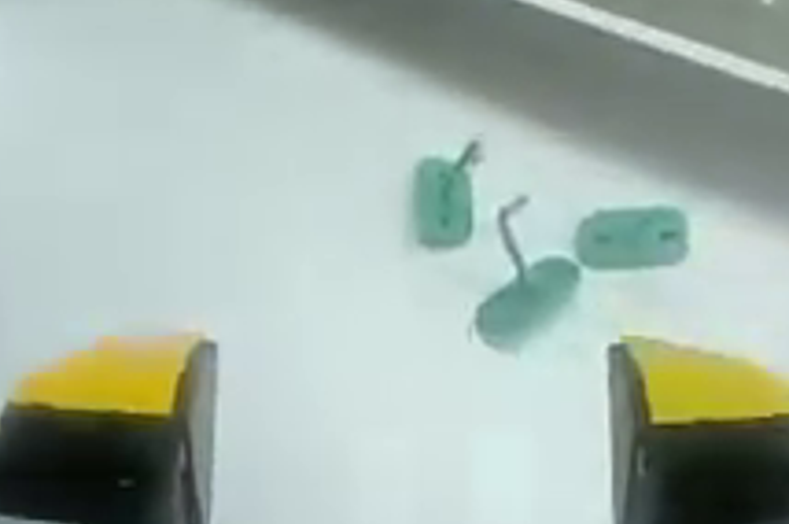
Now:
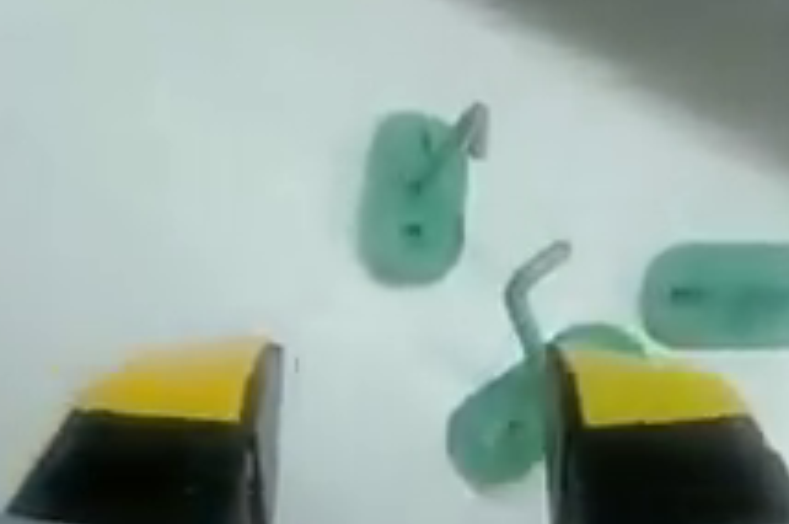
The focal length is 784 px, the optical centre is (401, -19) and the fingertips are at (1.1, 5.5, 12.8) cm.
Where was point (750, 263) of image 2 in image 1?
[641, 218]
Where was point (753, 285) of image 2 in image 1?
[642, 229]
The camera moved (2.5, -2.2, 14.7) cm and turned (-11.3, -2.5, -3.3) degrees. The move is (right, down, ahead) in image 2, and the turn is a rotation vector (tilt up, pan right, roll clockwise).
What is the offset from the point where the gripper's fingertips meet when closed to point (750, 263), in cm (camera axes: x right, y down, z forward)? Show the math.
In image 1: (641, 218)
Lens distortion: large, but it has little effect on this depth
Corrected for the turn = (641, 218) rotated by (11.3, 2.5, 3.3) degrees = (659, 73)
Disparity in y = 73 - 263 = -190 px
Pixels from centre = 73 - (-19) = 92 px
Depth = (focal length * move down - pixels from centre * move ahead) / disparity = (784 * (-2.2) - 92 * 14.7) / (-190) = (-1724.8 - 1352.4) / (-190) = -3077.2 / (-190) = 16.2 cm
Right of the camera ~ 8.2 cm
Down from the camera ~ 6.6 cm
Offset = (right, down, depth) - fingertips = (8.2, 6.6, 16.2) - (1.1, 5.5, 12.8) = (7.1, 1.1, 3.4) cm
Between the fingers? no
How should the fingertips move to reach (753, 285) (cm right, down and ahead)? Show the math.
In image 1: (642, 229)
Lens distortion: large, but it has little effect on this depth
Corrected for the turn = (642, 229) rotated by (11.3, 2.5, 3.3) degrees = (659, 83)
Disparity in y = 83 - 285 = -202 px
Pixels from centre = 83 - (-19) = 102 px
Depth = (focal length * move down - pixels from centre * move ahead) / disparity = (784 * (-2.2) - 102 * 14.7) / (-202) = (-1724.8 - 1499.4) / (-202) = -3224.2 / (-202) = 16.0 cm
Right of the camera ~ 8.3 cm
Down from the camera ~ 7.1 cm
Offset = (right, down, depth) - fingertips = (8.3, 7.1, 16.0) - (1.1, 5.5, 12.8) = (7.2, 1.6, 3.2) cm
Between the fingers? no
